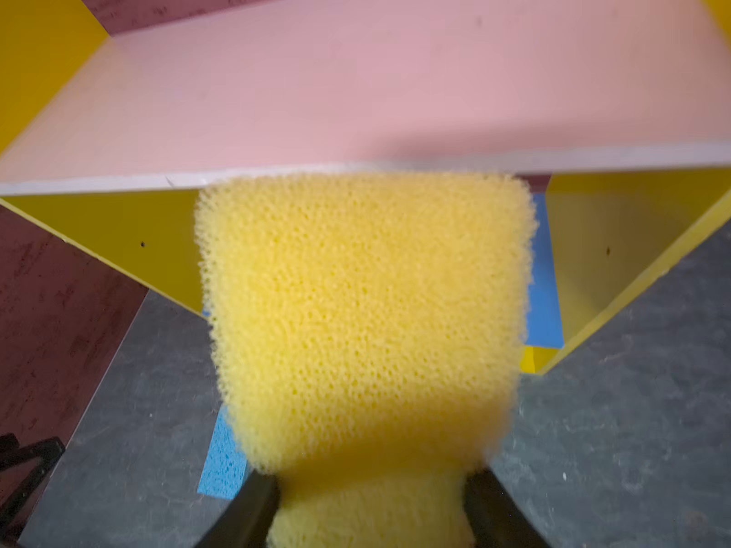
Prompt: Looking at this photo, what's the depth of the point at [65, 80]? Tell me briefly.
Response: The camera sees the point at [65, 80] at a depth of 11.6 in.

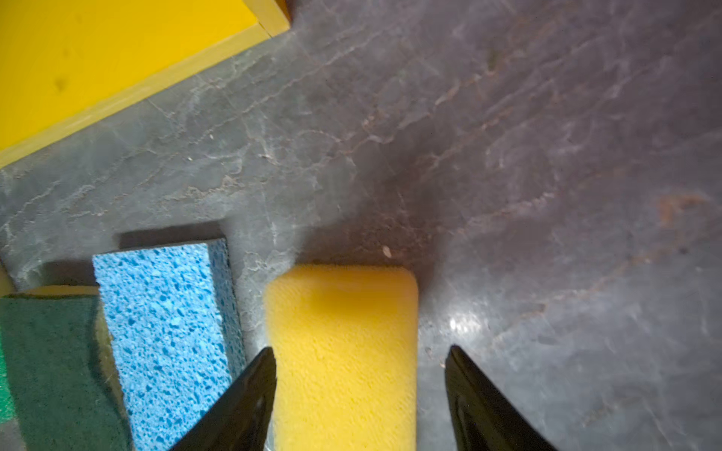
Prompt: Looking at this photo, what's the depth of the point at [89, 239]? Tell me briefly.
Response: The camera sees the point at [89, 239] at a depth of 6.3 in.

